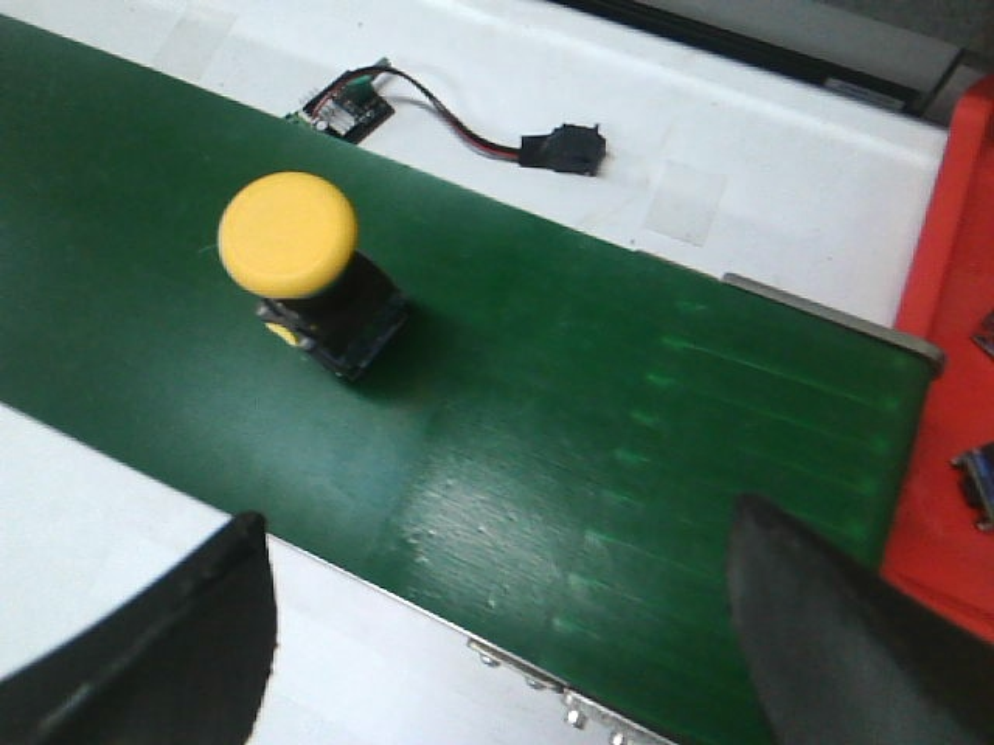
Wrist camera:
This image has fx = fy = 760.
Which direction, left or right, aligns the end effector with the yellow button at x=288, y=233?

left

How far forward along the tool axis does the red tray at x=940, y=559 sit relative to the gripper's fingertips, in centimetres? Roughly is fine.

16

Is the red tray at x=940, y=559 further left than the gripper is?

no

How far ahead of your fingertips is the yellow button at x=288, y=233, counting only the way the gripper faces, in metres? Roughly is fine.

0.10

